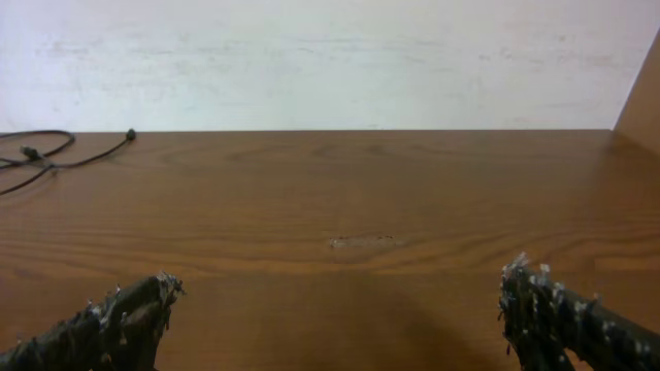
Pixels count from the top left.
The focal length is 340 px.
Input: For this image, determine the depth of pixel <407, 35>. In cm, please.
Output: 53.9 centimeters.
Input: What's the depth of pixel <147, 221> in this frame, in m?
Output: 0.391 meters.
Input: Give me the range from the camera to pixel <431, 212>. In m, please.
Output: 0.407 meters.
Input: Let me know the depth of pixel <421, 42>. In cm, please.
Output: 54.5 centimeters.
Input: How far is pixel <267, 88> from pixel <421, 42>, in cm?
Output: 26.7 centimeters.
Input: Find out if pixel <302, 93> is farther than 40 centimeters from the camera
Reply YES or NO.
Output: YES.
